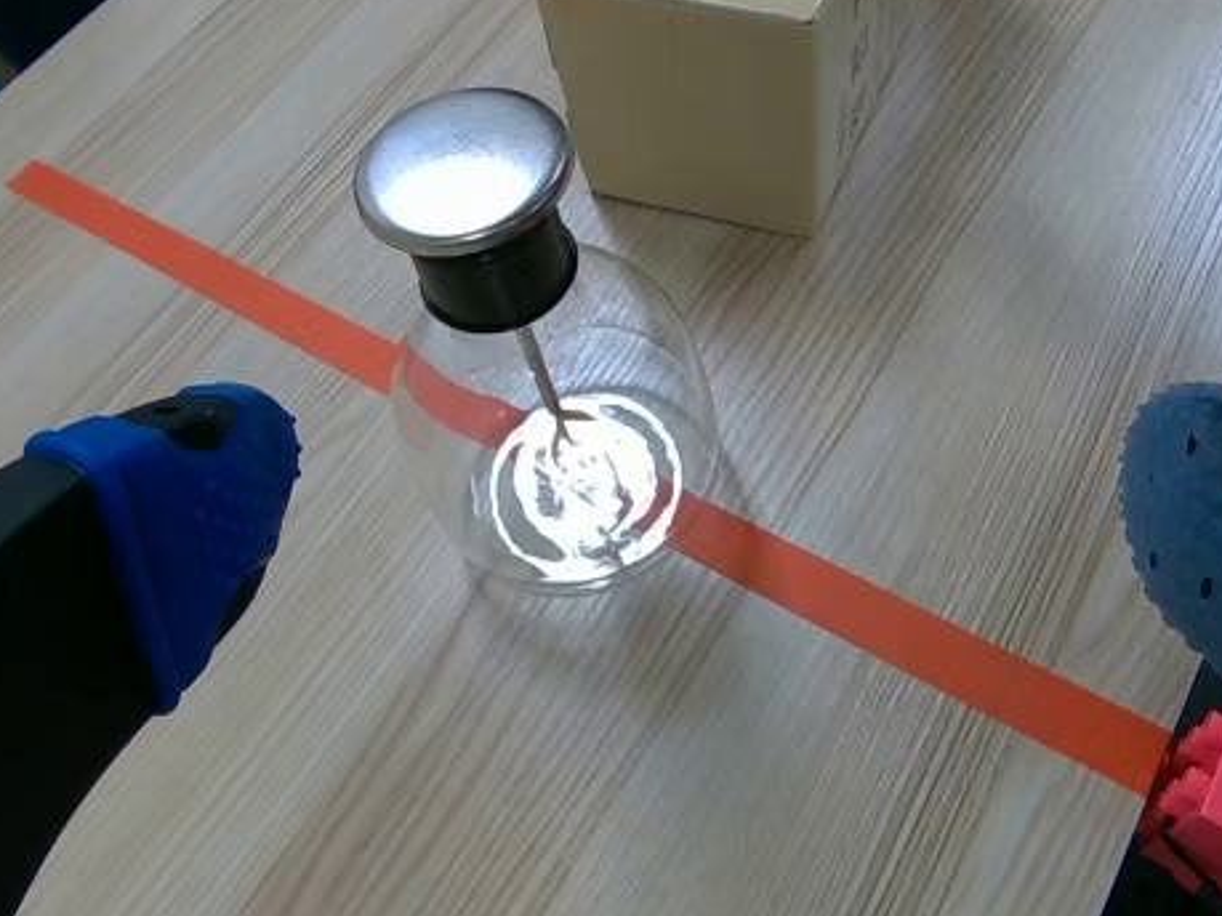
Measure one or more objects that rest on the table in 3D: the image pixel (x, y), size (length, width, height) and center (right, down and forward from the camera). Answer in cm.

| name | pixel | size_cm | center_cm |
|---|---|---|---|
| clear glass bottle | [552, 408] | [8.6, 6.0, 15.4] | [-1.9, -1.9, 28.7] |

